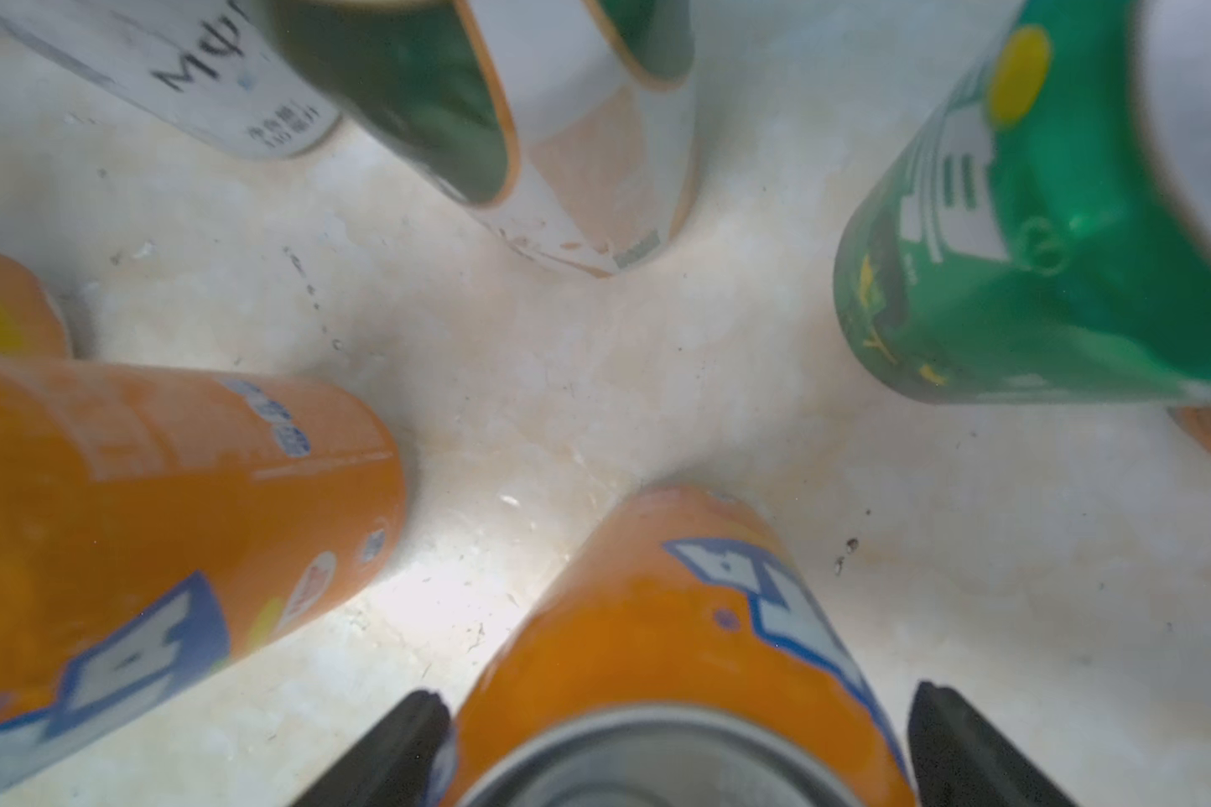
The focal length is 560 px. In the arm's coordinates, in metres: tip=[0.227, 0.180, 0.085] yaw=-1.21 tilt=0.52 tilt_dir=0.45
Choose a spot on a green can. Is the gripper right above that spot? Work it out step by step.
Green can: pixel (1063, 191)
Going straight down, the gripper lands at: (697, 576)
Error right in the picture ≈ 0.043 m
Error up in the picture ≈ 0.068 m
Picture right, in the arm's axes = (cos(yaw), sin(yaw)) = (cos(-1.21), sin(-1.21)) = (0.353, -0.936)
Picture up, in the arm's axes = (-sin(yaw), cos(yaw)) = (0.936, 0.353)
Move = error right · picture right + error up · picture up = 0.043 · (0.353, -0.936) + 0.068 · (0.936, 0.353) = (0.079, -0.016) m
New position = tip + move = (0.227, 0.180) + (0.079, -0.016) = (0.306, 0.164) m
Distance to move = √(0.079² + (-0.016)²) = 0.081 m
Lined up (within 0.02 m)? 0.081 ≥ 0.02, so no
